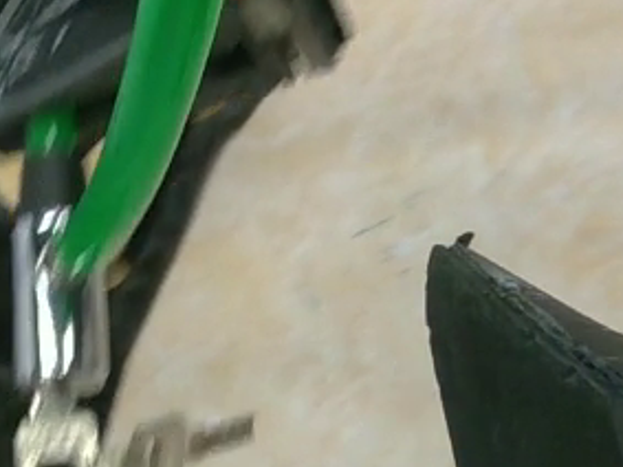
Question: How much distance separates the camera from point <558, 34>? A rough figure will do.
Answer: approx. 0.58 meters

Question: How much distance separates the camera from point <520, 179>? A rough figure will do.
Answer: approx. 0.54 meters

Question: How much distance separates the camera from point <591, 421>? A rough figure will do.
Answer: approx. 0.10 meters

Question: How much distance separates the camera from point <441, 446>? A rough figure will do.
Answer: approx. 0.48 meters

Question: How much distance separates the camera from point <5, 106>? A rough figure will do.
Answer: approx. 0.23 meters

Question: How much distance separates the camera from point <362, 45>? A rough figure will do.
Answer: approx. 0.65 meters

